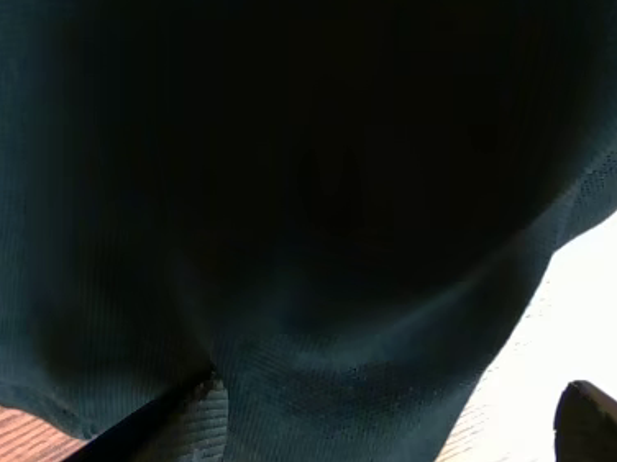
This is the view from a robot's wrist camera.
1. distance from camera to the spot at pixel (273, 436), in cm?
approx. 11.2 centimeters
2. I want to know how far the spot at pixel (281, 430) is from the spot at pixel (150, 48). Report lengths in cm.
approx. 7.7 centimeters
3. Estimate the distance between the camera and the spot at pixel (281, 430). Report lengths in cm.
approx. 11.1 centimeters
